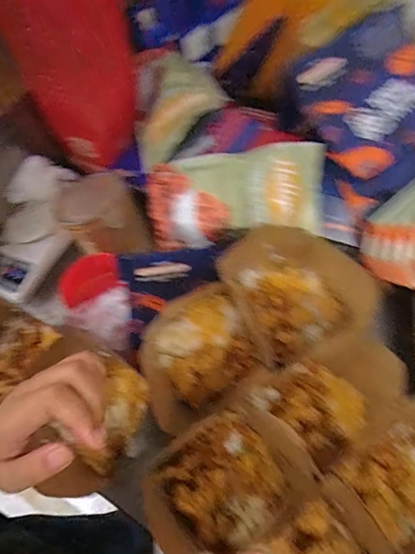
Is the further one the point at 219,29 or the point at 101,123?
the point at 219,29

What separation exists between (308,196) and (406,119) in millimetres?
150

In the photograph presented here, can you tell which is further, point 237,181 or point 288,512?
point 237,181

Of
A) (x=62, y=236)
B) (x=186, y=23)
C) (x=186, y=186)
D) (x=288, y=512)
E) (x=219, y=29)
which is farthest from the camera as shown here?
(x=186, y=23)

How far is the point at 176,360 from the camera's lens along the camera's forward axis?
1.396 ft

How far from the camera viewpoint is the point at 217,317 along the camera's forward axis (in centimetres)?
43.8

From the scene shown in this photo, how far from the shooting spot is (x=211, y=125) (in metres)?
0.549

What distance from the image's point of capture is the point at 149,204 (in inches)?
18.32

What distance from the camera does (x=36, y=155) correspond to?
0.556m

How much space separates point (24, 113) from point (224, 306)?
0.333m

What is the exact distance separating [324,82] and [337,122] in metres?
0.053

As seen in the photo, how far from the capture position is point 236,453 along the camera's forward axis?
1.321 feet

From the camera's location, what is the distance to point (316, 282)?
447 millimetres

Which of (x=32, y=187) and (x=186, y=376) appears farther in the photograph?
(x=32, y=187)

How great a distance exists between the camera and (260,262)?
420 mm

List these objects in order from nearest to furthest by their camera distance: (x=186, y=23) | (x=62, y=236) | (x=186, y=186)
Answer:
(x=186, y=186) < (x=62, y=236) < (x=186, y=23)

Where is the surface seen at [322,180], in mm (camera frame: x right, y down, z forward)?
(139, -116, 475)

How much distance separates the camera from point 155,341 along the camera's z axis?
43.5 centimetres

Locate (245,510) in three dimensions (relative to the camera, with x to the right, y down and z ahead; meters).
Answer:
(0.036, 0.223, 0.384)

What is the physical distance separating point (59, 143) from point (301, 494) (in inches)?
20.53

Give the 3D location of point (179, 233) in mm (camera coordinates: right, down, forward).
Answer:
(-34, -53, 474)

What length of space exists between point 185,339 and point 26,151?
1.183 ft

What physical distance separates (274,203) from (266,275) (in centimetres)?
9.4
